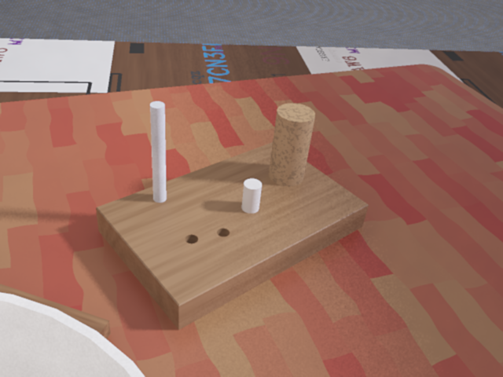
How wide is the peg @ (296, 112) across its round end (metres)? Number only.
0.02
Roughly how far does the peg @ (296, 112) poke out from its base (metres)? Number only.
0.04
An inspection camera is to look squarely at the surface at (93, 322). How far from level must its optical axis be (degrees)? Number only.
90
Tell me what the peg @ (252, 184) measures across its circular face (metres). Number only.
0.01
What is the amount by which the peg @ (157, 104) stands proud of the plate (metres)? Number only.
0.05
